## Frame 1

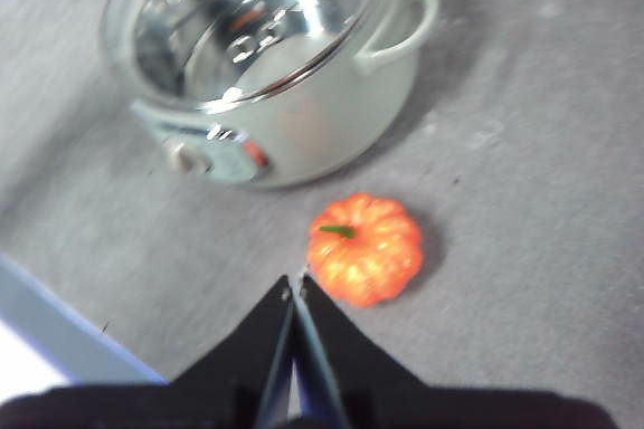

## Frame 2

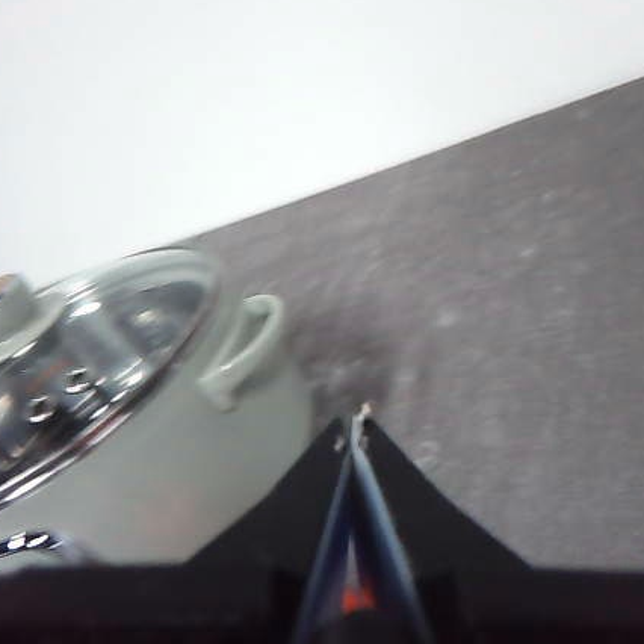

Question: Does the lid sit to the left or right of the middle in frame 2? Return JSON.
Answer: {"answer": "left"}

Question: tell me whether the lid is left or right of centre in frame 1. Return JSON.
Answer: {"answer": "left"}

